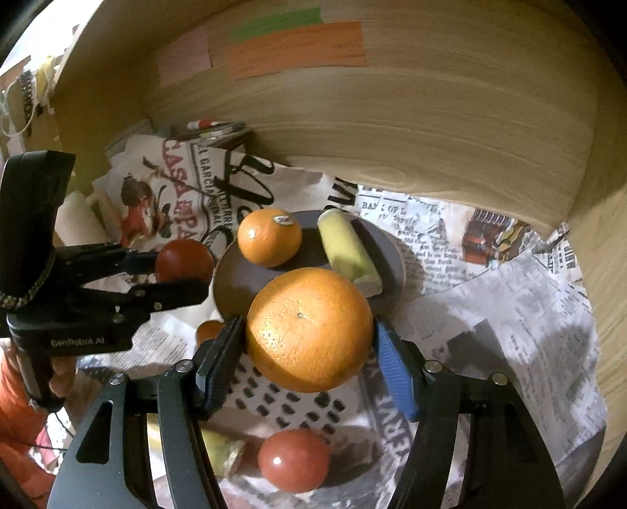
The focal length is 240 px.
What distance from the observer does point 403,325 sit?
0.657 feet

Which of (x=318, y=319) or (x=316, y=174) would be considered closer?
(x=318, y=319)

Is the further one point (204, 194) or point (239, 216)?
point (239, 216)

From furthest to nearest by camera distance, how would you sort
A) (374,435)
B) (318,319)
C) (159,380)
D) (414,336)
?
(414,336)
(374,435)
(318,319)
(159,380)

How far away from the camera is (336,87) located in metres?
0.245

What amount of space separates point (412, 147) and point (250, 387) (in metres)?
0.316

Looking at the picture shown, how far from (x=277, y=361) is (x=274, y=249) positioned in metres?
0.149

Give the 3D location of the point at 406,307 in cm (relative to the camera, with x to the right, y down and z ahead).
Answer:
(9.5, 4.5, 21.3)

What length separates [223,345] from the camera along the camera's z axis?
0.283 ft

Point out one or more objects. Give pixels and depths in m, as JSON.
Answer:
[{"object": "apple", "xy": [183, 260], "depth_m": 0.154}, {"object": "red fruit", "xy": [294, 460], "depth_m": 0.102}, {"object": "wooden wall", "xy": [392, 118], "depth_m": 0.245}]

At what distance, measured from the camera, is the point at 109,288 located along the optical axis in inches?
10.27

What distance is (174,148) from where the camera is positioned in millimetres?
263

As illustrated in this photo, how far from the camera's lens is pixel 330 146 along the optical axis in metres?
0.311

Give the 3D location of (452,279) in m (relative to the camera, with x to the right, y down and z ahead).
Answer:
(0.161, 0.022, 0.234)

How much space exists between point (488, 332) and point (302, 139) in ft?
1.099

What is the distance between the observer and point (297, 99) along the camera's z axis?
0.277 metres

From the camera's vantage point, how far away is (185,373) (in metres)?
0.067

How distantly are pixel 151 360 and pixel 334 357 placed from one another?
0.683 feet
